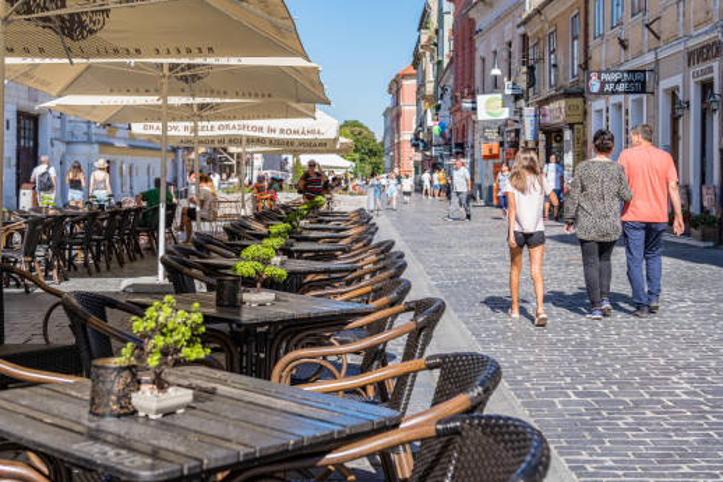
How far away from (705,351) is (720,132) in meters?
11.1

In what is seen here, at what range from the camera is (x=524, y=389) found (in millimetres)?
6339

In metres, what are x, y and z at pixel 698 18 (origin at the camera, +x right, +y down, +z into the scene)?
(6.37, -4.20, 18.60)

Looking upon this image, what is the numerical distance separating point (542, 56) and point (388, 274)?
96.0 feet

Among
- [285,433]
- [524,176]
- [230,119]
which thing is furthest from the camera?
[230,119]

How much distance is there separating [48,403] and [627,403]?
158 inches

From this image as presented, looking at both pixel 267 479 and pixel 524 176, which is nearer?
pixel 267 479

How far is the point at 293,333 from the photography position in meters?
5.02

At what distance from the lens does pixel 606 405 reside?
232 inches

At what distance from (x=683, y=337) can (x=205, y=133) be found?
12434 millimetres

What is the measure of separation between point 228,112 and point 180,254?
31.3ft

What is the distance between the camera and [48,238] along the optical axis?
38.8ft

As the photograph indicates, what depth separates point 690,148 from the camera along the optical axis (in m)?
19.4

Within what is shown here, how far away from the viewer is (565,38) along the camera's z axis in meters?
30.3

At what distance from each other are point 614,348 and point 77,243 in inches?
293

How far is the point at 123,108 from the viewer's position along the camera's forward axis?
1591cm

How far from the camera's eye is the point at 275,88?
1157cm

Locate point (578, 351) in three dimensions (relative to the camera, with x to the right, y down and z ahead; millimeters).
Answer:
(1694, 861, 7702)

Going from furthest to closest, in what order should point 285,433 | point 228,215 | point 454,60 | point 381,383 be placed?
point 454,60
point 228,215
point 381,383
point 285,433

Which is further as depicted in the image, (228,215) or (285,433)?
(228,215)

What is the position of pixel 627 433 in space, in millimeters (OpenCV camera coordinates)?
(1419, 1028, 5279)

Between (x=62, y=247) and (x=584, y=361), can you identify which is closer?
(x=584, y=361)

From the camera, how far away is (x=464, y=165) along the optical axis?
28363mm
